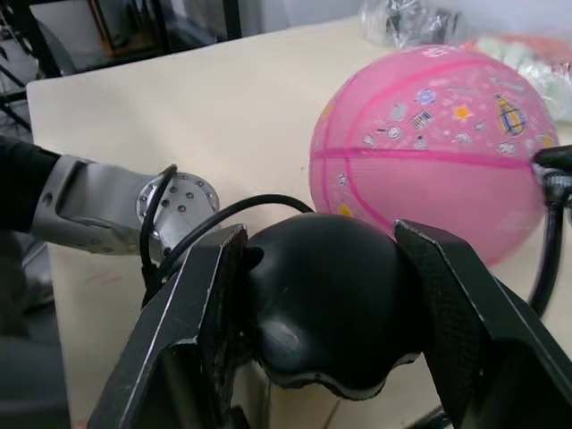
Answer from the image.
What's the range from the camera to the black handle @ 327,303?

The depth is 7 cm.

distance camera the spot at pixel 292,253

Close to 8 cm.

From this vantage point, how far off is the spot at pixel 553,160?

19 cm.

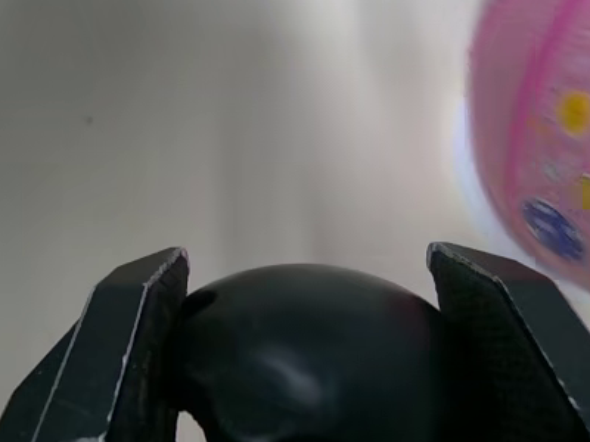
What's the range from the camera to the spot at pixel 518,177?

The depth is 19 cm.

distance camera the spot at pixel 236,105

Close to 23 cm.

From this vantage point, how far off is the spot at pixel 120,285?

7 cm.

